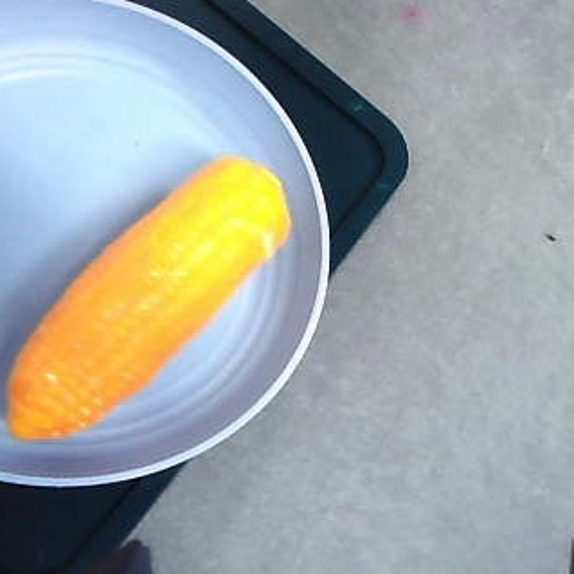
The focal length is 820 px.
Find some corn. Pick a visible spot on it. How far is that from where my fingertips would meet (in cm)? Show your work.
Where the fingertips would meet: pixel (371, 558), depth ≈ 12.3 cm
Corn: pixel (157, 285), depth ≈ 30.7 cm
Ahead = object depth - fingertip depth = 30.7 - 12.3 = 18.4 cm
Right of the fingertips ≈ -7.9 cm
Down from the fingertips ≈ -5.9 cm
Total distance = √(ahead² + right² + down²) = √(18.4² + (-7.9)² + (-5.9)²) = 20.9 cm
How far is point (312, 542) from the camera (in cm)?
35.0
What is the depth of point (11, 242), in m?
0.34
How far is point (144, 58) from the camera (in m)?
0.35
